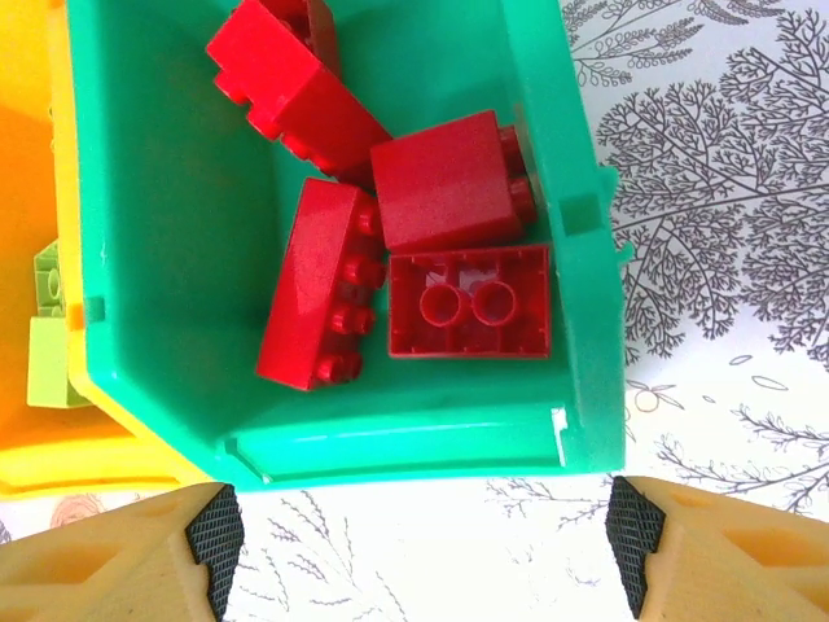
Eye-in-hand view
Question: Align with the bin at (x=188, y=195): left or right?
(a) left
(b) right
Answer: (a) left

Question: How does the arm need to move the fingertips, in the gripper frame, to reach the red lego at (x=459, y=303)?
Answer: Right: 1.2 cm, up: 0.9 cm, forward: 6.9 cm

Question: How much farther forward along the gripper's pointing direction is the bin at (x=188, y=195) than the fingertips?
(a) 8.3 cm
(b) 3.9 cm
(c) 1.9 cm
(d) 17.6 cm
Answer: (a) 8.3 cm

Question: What's the end-effector-frame vertical offset between the gripper's line and the bin at (x=188, y=195)?
(a) up: 3.9 cm
(b) down: 3.9 cm
Answer: (a) up: 3.9 cm

